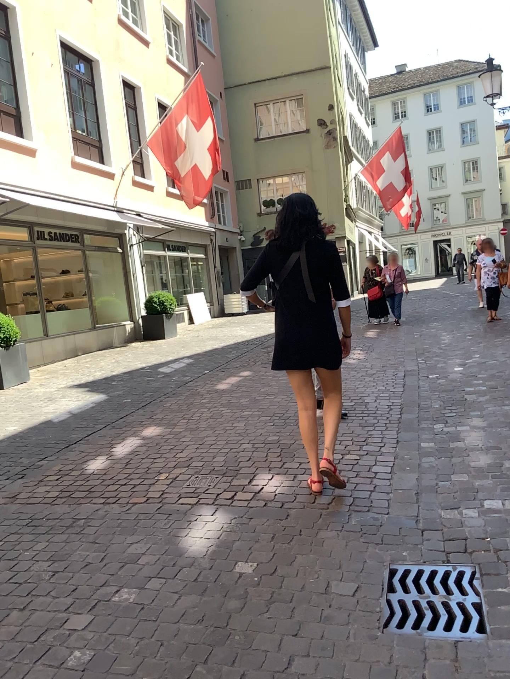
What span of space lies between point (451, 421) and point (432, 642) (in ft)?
8.67

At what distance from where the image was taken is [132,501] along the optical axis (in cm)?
343

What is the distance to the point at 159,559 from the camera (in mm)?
2660

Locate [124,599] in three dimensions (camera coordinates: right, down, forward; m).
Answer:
(-0.54, 1.09, 2.35)

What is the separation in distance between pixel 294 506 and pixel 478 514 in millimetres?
952

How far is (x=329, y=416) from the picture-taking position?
3318 mm

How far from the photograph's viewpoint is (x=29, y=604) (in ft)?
7.77

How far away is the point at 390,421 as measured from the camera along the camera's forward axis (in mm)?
4664

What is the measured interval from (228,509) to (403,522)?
3.13 feet

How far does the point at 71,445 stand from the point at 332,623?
3.34 m

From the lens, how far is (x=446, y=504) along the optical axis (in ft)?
9.96

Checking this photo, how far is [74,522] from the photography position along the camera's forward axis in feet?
10.4

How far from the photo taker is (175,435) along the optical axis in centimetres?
486

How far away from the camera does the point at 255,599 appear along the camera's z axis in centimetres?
229

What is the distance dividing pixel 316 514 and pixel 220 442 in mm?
1570

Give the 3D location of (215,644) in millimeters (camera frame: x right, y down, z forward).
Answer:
(-146, 1095, 2021)

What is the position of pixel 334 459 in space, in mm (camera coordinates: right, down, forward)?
(540, 834, 3895)
